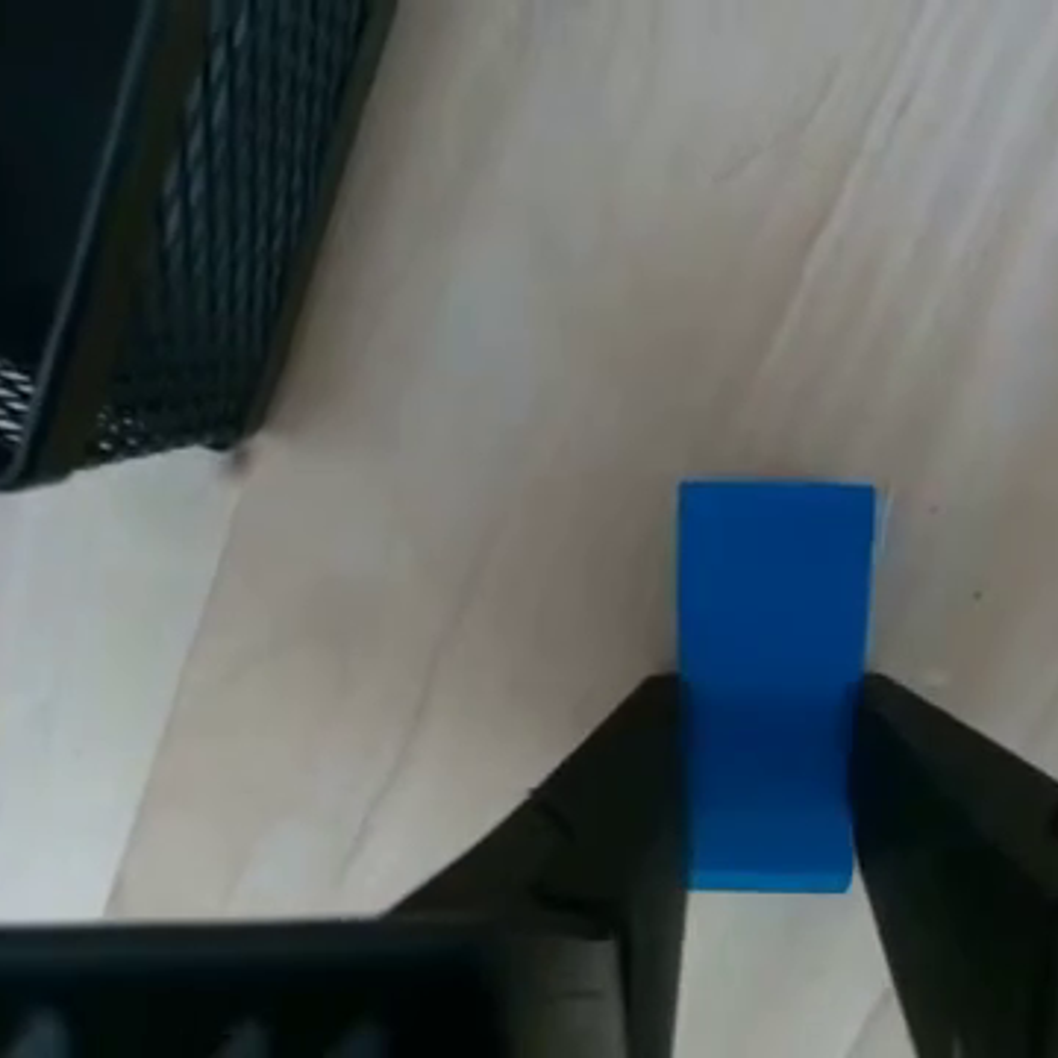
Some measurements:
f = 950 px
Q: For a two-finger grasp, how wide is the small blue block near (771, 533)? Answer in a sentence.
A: The width across the small blue block near (771, 533) works out to 0.018 meters.
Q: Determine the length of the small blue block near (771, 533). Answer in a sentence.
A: From one end to the other, the small blue block near (771, 533) is roughly 0.043 meters.
